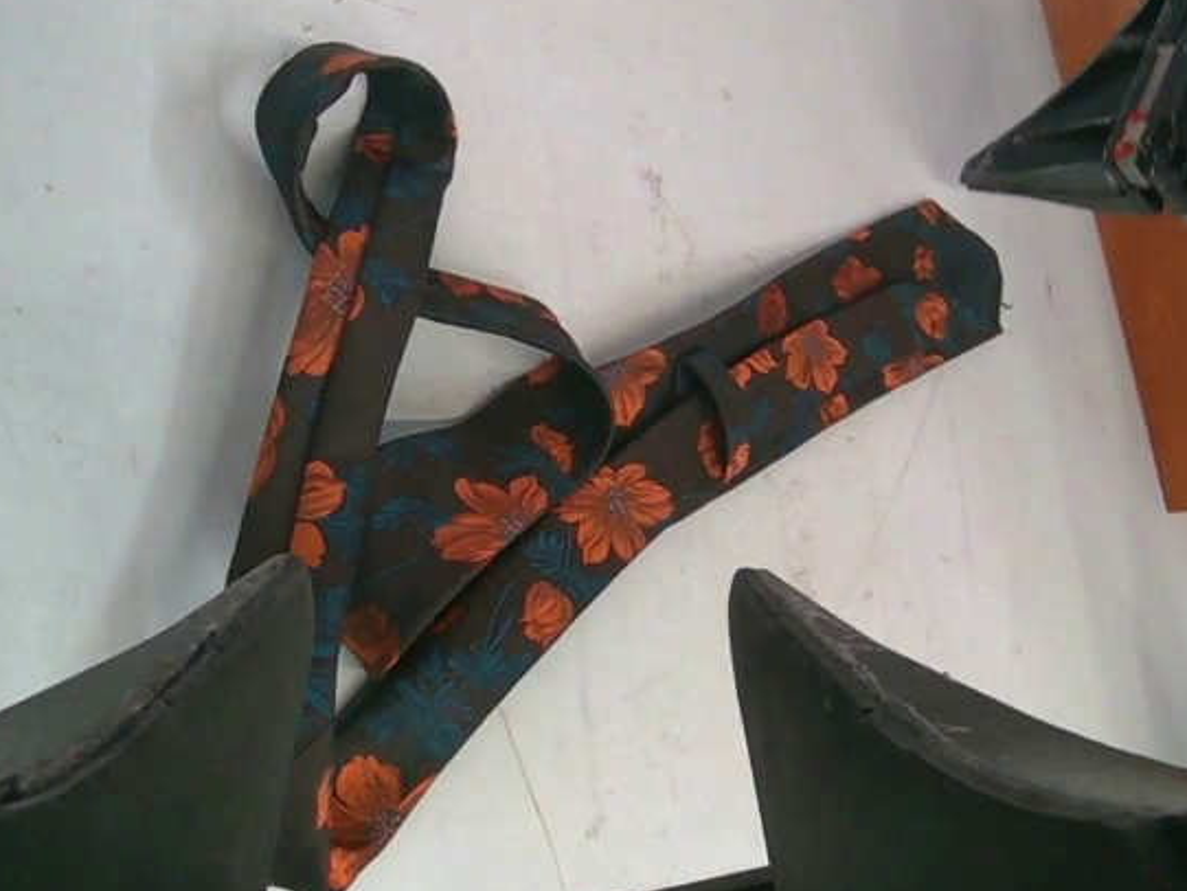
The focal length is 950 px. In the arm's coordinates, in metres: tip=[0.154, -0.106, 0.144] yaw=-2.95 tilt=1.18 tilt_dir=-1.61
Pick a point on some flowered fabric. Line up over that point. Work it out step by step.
Flowered fabric: pixel (466, 527)
Where the gripper would land: (267, 643)
Gap right in the image ≈ 0.050 m
Gap up in the image ≈ 0.034 m
Image right, in the arm's axes = (cos(yaw), sin(yaw)) = (cos(-2.95), sin(-2.95)) = (-0.982, -0.190)
Image up, in the arm's axes = (-sin(yaw), cos(yaw)) = (0.190, -0.982)
Move = gap right × image right + gap up × image up = 0.050 × (-0.982, -0.190) + 0.034 × (0.190, -0.982) = (-0.043, -0.043) m
Target = tip + move = (0.154, -0.106) + (-0.043, -0.043) = (0.111, -0.149) m
Distance to move = √((-0.043)² + (-0.043)²) = 0.061 m
Lined up already (within 0.02 m)? 0.061 ≥ 0.02, so no
